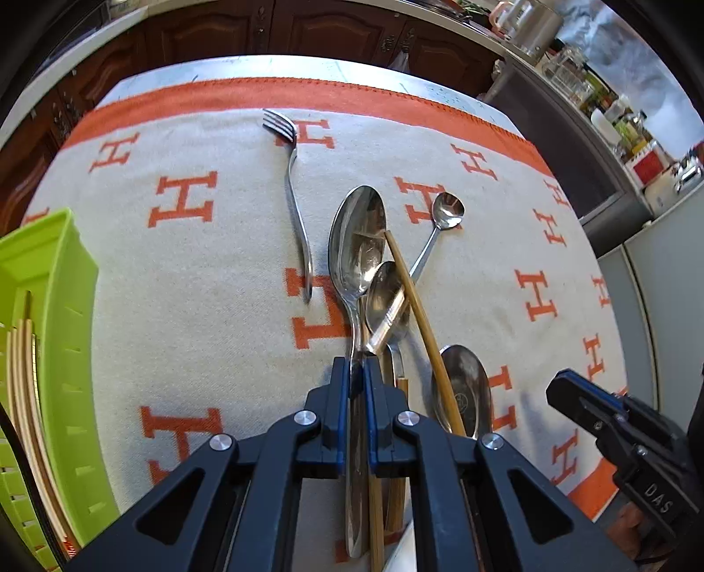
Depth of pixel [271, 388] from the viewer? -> From where the picture was taken, pixel [271, 388] is about 122 millimetres away.
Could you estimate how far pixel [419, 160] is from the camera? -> The distance from the camera to pixel [419, 160] is 210 millimetres.
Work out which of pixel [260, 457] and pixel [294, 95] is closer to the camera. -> Of pixel [260, 457] and pixel [294, 95], the shallower in depth is pixel [260, 457].
